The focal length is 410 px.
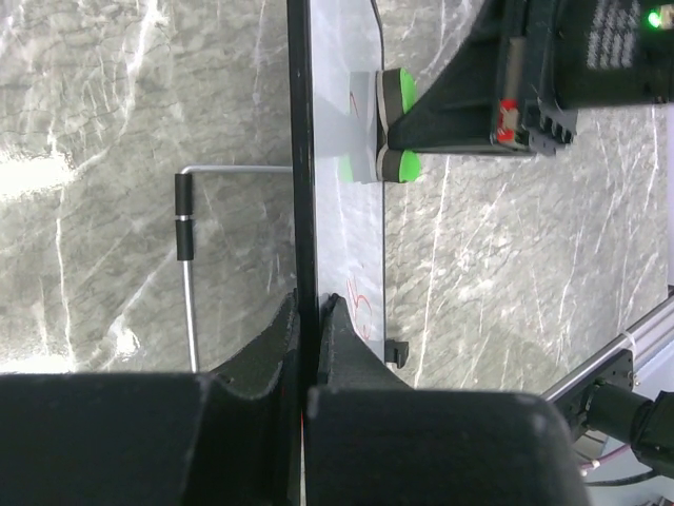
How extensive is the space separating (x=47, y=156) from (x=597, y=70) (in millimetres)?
281

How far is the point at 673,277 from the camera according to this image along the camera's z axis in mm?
635

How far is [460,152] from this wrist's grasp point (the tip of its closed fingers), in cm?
14.9

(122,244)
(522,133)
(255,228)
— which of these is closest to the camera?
(522,133)

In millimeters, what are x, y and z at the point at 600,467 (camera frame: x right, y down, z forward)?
(379, 302, 582)

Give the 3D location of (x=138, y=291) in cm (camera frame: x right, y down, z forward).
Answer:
(-12.4, 2.2, 25.7)

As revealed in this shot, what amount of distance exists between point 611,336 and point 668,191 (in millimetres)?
230

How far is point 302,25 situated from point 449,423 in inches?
4.33

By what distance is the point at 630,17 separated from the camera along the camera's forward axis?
0.557ft

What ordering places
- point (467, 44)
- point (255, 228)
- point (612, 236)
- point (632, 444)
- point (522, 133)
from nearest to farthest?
point (522, 133), point (467, 44), point (255, 228), point (632, 444), point (612, 236)

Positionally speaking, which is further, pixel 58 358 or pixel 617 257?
pixel 617 257

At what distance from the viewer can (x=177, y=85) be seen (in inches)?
9.97

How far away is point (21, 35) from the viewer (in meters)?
0.214

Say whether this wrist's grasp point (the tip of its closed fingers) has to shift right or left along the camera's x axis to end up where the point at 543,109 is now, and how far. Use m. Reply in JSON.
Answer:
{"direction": "right", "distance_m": 0.105}

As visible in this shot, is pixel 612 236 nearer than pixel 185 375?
No

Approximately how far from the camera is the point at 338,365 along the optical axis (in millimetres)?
84

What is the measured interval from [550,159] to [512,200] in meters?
0.073

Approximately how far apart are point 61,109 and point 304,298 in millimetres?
201

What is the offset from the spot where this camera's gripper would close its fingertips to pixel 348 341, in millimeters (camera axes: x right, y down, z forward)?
(9, 3, -50)

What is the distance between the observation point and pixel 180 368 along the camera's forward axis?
276 millimetres

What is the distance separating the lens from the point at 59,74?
223 mm

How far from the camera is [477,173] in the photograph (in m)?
0.391

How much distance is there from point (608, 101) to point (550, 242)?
0.299 metres

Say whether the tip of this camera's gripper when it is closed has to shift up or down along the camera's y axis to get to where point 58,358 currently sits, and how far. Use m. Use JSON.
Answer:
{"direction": "down", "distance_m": 0.043}

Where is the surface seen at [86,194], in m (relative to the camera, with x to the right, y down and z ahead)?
(-0.144, -0.035, 0.237)

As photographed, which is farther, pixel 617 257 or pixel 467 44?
pixel 617 257

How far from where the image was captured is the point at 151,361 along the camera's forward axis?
267mm
